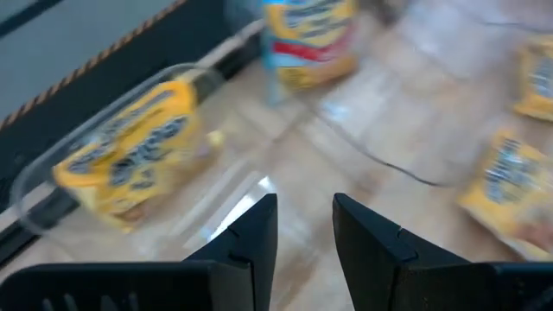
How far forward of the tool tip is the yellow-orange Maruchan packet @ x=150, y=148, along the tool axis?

approx. 11.0 centimeters

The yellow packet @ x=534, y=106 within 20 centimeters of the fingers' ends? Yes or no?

no

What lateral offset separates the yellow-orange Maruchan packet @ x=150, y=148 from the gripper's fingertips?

11.0 centimeters to the left

